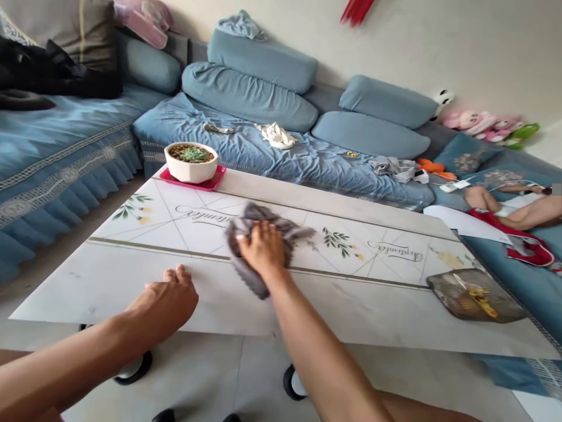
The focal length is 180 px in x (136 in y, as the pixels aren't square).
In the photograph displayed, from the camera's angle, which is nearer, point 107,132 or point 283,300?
point 283,300

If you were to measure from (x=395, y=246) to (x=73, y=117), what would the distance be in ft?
4.457

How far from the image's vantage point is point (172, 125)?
32.89 inches

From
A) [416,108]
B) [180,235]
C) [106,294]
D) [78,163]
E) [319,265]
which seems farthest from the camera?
[416,108]

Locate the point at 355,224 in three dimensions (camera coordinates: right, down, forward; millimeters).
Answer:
(262, 65, 681)

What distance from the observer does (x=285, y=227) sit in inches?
20.93

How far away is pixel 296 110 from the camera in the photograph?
3.898ft

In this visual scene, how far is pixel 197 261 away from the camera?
38.7cm

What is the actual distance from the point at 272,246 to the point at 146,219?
32.0 centimetres

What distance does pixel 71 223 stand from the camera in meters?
0.625

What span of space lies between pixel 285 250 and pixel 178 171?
40.4 cm

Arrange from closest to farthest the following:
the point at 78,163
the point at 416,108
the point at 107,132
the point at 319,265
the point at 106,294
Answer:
the point at 106,294, the point at 319,265, the point at 78,163, the point at 107,132, the point at 416,108

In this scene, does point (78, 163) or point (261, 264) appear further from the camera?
point (78, 163)

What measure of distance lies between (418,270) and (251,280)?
55.8 centimetres

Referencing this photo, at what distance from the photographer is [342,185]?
43.27 inches

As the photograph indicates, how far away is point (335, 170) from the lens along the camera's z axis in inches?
41.95

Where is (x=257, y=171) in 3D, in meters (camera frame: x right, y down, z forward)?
(-0.132, -0.291, 0.993)

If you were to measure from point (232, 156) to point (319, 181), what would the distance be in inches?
20.11

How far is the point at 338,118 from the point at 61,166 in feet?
4.986

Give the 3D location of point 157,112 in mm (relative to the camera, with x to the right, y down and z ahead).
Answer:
(-630, -664, 863)

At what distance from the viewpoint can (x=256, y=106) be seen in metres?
1.109

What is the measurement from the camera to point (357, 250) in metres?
0.590

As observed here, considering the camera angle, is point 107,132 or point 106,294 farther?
point 107,132
